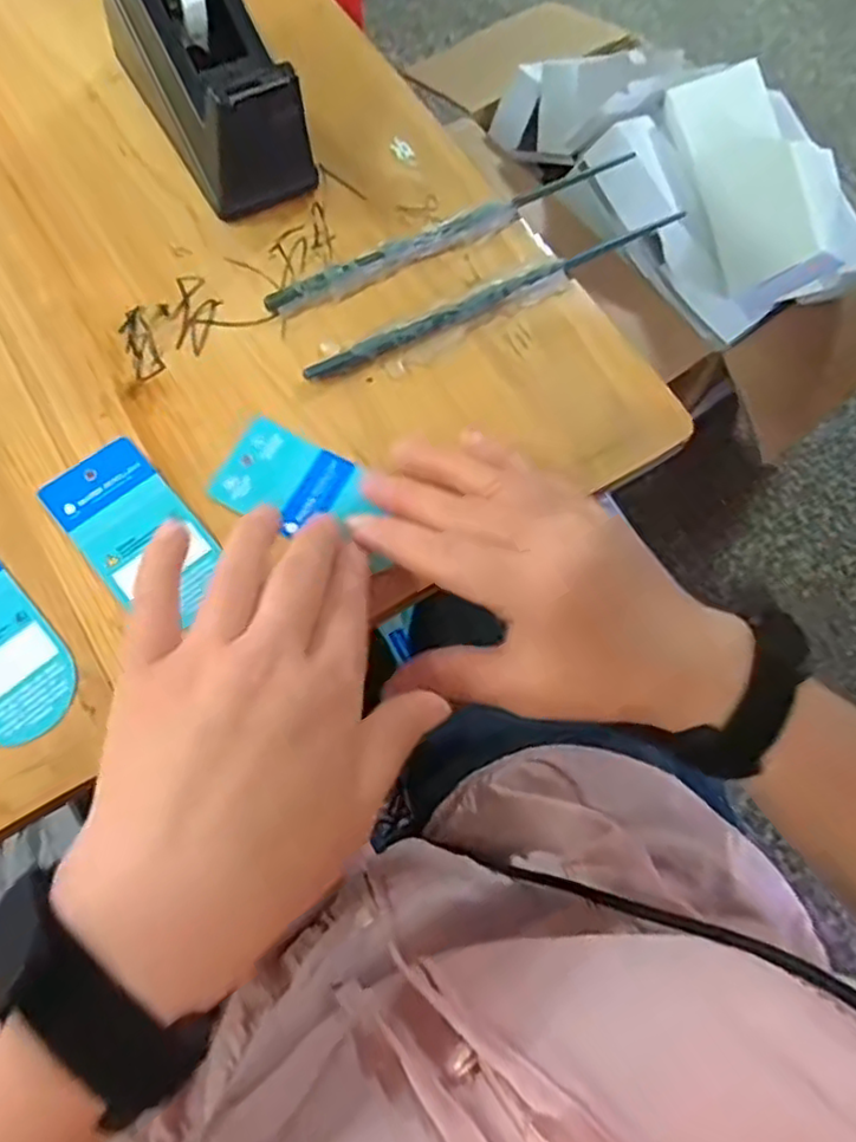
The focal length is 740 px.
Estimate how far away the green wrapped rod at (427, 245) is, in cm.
39.9
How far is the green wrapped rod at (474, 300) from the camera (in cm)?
38.5
